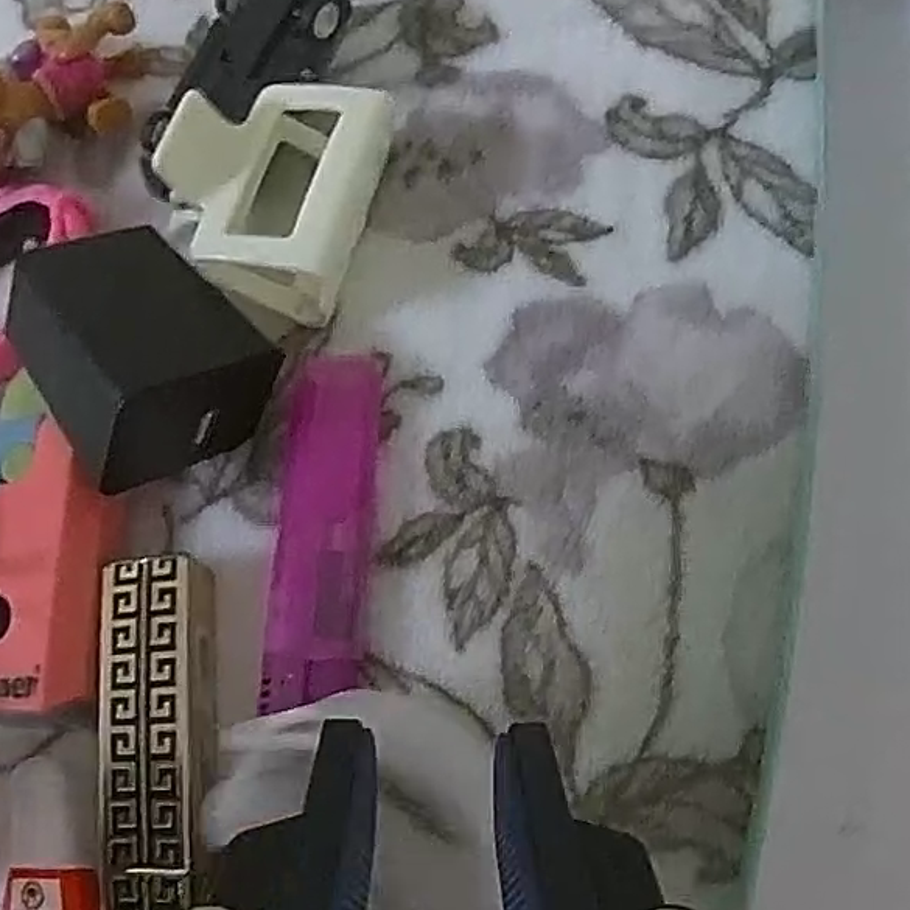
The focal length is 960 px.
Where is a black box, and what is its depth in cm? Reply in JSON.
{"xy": [142, 360], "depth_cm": 17.9}
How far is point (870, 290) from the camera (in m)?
0.193
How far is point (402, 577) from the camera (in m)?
0.195
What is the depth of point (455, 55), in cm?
24.5
